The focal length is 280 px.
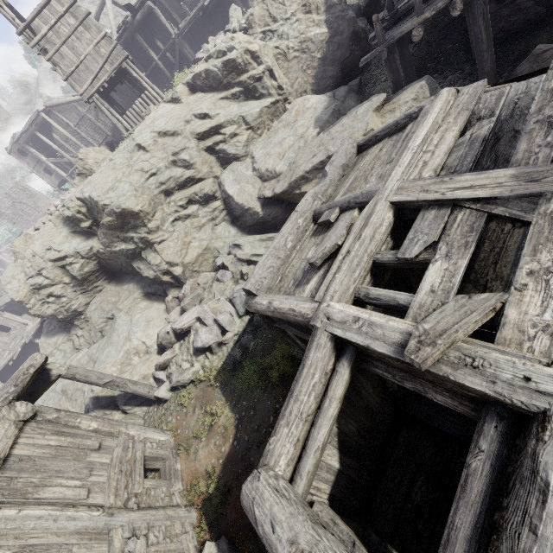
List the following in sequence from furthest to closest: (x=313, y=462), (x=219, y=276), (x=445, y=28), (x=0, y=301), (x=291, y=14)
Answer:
(x=0, y=301) → (x=291, y=14) → (x=445, y=28) → (x=219, y=276) → (x=313, y=462)

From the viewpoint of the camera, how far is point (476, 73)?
9.23m

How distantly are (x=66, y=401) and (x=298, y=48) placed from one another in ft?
69.2

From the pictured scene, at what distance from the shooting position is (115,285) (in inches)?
583

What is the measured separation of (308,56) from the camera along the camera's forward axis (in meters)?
14.3

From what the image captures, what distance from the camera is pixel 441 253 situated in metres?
3.19

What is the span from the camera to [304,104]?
565 inches

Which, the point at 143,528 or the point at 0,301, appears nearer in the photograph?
the point at 143,528

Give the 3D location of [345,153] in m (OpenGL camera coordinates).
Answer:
(1.59, 2.85, -6.41)

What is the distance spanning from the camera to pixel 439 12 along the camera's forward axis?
13.4m

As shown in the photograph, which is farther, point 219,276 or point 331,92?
point 331,92

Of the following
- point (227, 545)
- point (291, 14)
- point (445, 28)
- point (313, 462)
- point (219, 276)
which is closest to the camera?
point (313, 462)

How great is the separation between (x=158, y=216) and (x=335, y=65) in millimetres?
12428

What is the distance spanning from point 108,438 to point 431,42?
19311 millimetres

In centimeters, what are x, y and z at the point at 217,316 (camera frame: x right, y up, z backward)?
(-204, -139, -955)

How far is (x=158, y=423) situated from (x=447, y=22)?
20.7 metres

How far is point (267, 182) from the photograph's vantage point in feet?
38.1

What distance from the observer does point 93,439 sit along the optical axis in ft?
23.1

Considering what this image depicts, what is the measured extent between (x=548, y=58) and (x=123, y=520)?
1504 centimetres

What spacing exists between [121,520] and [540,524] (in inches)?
289

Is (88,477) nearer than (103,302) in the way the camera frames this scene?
Yes

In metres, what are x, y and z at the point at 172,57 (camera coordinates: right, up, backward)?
(-8.59, 18.07, -22.81)

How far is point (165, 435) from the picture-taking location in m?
8.75
